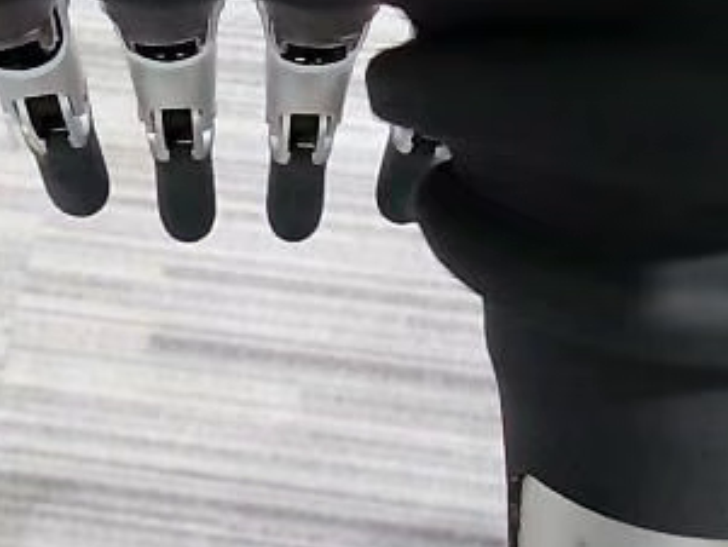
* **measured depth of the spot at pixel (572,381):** 8.0 centimeters
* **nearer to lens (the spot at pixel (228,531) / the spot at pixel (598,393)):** the spot at pixel (598,393)
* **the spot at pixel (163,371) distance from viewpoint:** 59.2 centimeters
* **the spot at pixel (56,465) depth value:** 54.3 centimeters
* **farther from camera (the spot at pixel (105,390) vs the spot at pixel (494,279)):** the spot at pixel (105,390)
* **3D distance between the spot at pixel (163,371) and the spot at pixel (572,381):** 54.9 centimeters
